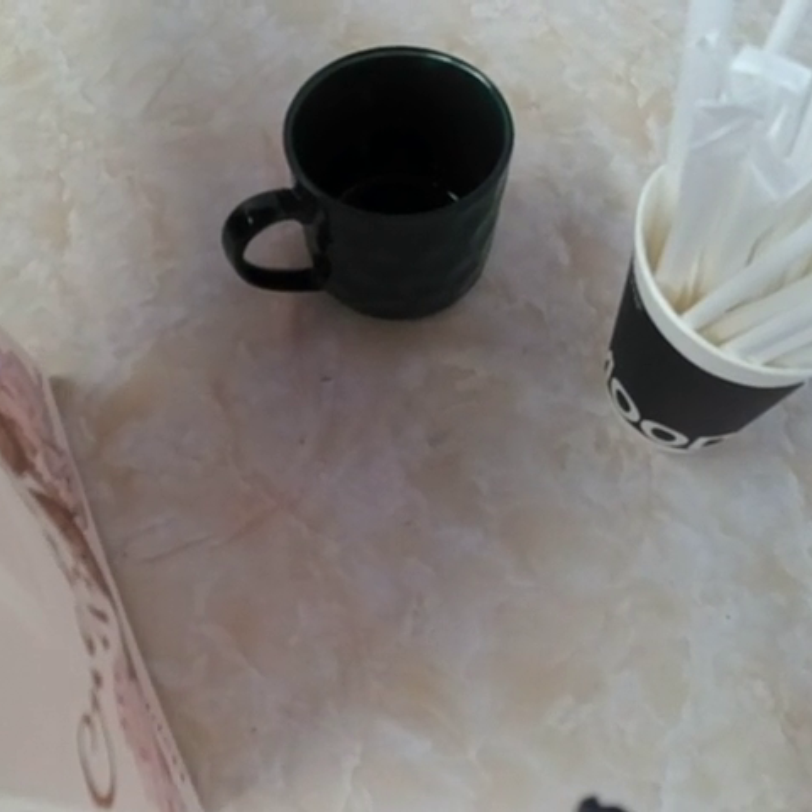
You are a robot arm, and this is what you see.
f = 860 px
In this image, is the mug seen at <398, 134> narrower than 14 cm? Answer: Yes
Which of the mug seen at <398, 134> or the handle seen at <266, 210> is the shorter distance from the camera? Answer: The handle
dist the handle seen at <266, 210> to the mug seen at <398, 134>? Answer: 8.8 cm
